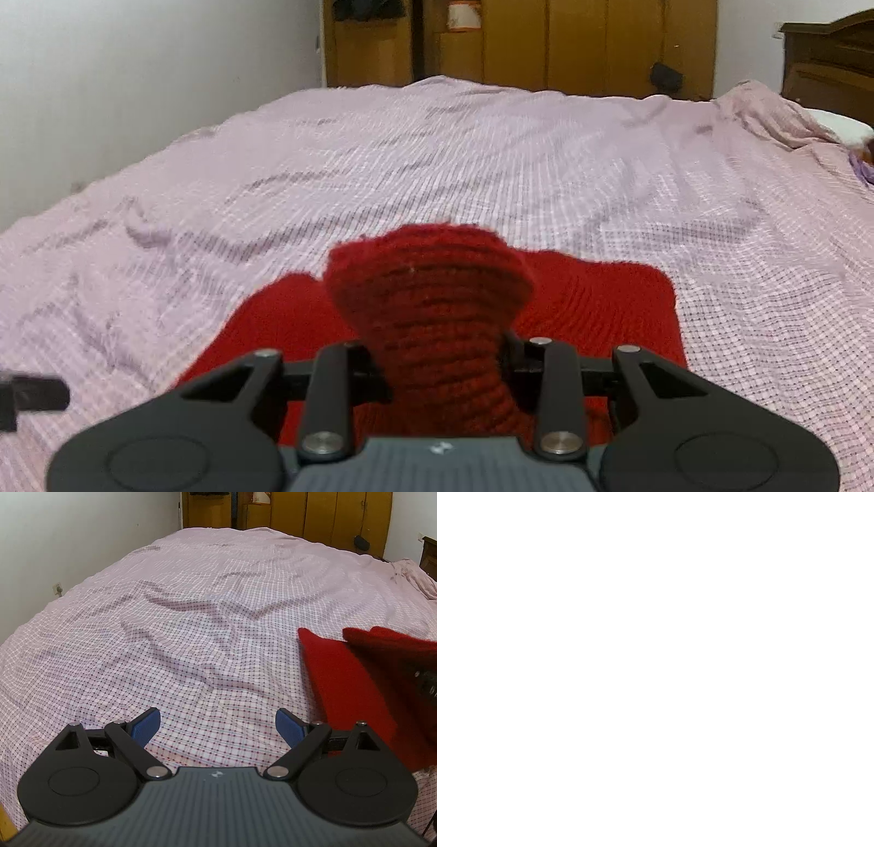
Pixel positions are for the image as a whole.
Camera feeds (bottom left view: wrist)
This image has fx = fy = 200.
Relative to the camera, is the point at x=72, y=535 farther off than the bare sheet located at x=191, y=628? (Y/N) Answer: Y
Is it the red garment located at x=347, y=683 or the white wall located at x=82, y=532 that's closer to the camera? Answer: red garment
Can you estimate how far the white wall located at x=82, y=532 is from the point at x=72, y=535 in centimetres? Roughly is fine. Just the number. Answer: 12
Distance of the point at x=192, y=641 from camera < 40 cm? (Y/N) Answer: Y
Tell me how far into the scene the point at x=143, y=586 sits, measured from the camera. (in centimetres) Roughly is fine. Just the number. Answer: 42
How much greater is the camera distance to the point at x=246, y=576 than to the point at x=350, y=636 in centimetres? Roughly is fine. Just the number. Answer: 22
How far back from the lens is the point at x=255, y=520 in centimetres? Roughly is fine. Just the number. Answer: 221
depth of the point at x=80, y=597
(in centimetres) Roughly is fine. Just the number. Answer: 42
